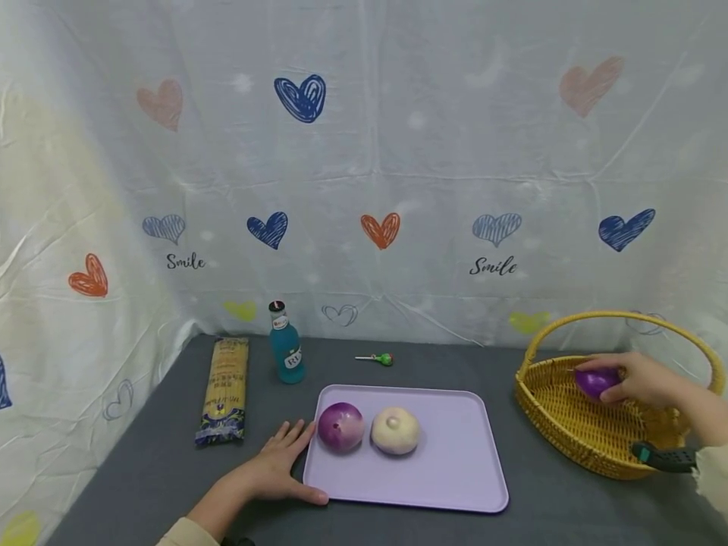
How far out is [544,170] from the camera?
574mm

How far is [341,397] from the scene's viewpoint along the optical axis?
0.68m

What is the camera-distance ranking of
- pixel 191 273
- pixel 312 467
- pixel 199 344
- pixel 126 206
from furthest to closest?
pixel 199 344 > pixel 191 273 > pixel 126 206 > pixel 312 467

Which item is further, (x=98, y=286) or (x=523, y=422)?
(x=523, y=422)

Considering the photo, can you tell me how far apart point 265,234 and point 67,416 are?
1.444ft

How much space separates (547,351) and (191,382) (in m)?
0.76

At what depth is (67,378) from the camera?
1.679 feet

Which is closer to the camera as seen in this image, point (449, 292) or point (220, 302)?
point (449, 292)

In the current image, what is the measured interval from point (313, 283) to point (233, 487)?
41.0 cm

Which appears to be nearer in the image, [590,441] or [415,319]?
[590,441]

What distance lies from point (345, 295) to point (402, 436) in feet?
1.04

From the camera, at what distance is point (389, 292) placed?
744 mm

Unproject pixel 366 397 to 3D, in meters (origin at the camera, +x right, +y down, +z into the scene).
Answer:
(0.005, 0.257, 0.674)

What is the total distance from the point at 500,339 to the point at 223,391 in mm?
579

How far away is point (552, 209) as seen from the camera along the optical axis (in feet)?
2.02

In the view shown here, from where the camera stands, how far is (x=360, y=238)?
2.198 ft

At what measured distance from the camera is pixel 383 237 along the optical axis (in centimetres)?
66.5

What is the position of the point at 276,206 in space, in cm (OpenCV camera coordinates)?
(-16.0, -13.4, 64.3)

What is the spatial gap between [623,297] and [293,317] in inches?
25.95

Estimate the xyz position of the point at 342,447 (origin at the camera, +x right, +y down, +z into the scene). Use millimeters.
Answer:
(-35, 312, 579)

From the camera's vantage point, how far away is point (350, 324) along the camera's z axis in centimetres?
80.7

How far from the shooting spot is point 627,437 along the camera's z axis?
0.60 meters

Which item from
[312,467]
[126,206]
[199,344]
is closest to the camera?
[312,467]
